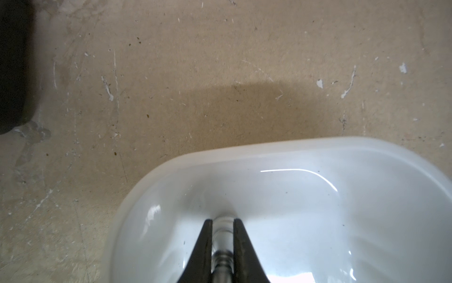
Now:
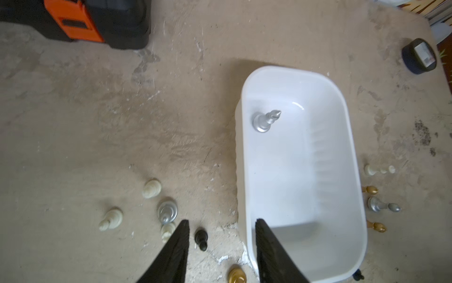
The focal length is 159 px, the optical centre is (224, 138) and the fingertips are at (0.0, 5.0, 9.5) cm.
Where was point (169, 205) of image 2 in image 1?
out of view
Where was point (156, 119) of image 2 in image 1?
[49, 240]
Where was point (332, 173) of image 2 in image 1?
out of view
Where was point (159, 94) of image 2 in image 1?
[51, 196]
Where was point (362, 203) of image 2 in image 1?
out of view
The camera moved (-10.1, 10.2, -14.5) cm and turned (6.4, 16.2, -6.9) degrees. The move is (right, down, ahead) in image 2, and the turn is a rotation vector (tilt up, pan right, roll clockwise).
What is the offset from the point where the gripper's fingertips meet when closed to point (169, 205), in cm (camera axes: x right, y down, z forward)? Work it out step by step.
Match in image 1: out of view, so can't triangulate
Estimated depth ≈ 20.2 cm
Right of the camera ≈ -6.9 cm
Down from the camera ≈ 8.0 cm
Offset = (right, down, depth) − fingertips = (-6.9, 8.0, 20.2) − (0.0, 5.0, 9.5) = (-6.9, 3.0, 10.7) cm
Between the fingers? no
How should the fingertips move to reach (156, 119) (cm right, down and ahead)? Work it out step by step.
Match in image 1: (49, 240)
Lens distortion: small
Corrected for the turn = (49, 240) rotated by (-6.4, -16.2, 6.9) degrees = (-163, 298)
Parallax in x = -163 − 156 = -319 px
Pixels from centre = -163 − 224 = -387 px
Depth = (focal length × move right − pixels from centre × move ahead) ÷ parallax = (159 × (-10.1) − (-387) × (-14.5)) ÷ (-319) = (-1605.9 − 5611.5) ÷ (-319) = -7217.4 ÷ (-319) = 22.6 cm
Right of the camera = (x − centre x) × depth ÷ focal length = (156 − 224) × 22.6 ÷ 159 = -9.7 cm
Down from the camera = (y − centre y) × depth ÷ focal length = (119 − 138) × 22.6 ÷ 159 = -2.7 cm
Offset = (right, down, depth) − fingertips = (-9.7, -2.7, 22.6) − (0.0, 5.0, 9.5) = (-9.7, -7.7, 13.1) cm
Between the fingers? no
